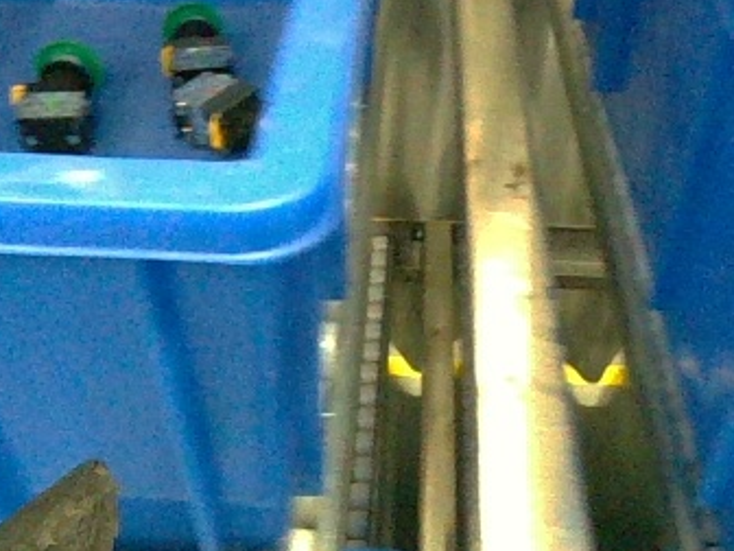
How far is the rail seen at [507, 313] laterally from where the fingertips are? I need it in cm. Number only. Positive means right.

3.8

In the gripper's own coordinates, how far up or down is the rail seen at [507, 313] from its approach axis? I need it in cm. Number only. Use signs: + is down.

10.5

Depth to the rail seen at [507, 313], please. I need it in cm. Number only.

34.3

